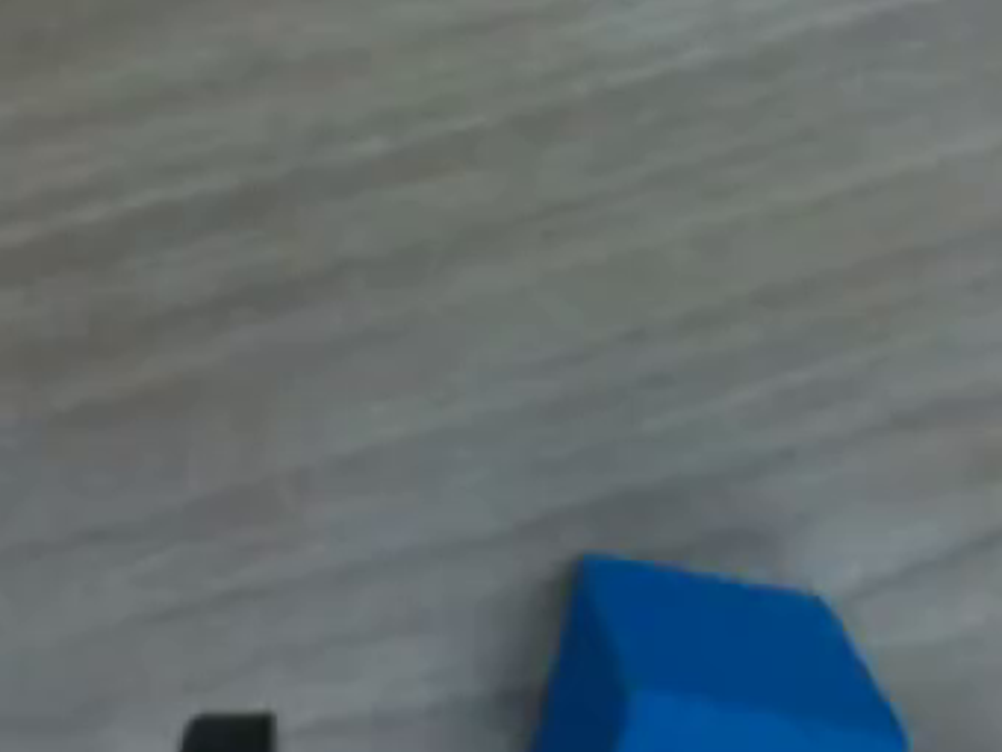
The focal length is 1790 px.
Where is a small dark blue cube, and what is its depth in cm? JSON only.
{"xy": [720, 712], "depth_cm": 15.3}
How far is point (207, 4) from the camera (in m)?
0.160
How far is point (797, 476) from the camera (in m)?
0.176
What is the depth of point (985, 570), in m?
0.180
